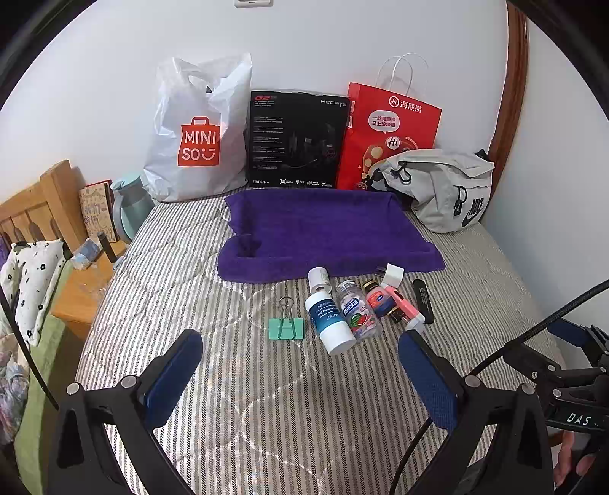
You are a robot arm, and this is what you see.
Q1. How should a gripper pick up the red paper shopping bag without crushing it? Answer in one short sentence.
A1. Lift it gently by its handles.

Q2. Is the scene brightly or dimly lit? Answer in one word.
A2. Brightly

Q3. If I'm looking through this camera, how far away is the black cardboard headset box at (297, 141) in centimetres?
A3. 46.0 cm from the camera.

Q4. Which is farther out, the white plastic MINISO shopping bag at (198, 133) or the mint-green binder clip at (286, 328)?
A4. The white plastic MINISO shopping bag sits farther back.

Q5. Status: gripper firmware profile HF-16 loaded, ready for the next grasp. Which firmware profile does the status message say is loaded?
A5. The loaded firmware profile is HF-16.

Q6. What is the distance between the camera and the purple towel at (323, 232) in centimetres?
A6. Approximately 42.2 cm.

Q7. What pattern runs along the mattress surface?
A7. Thin stripes with wavy quilting

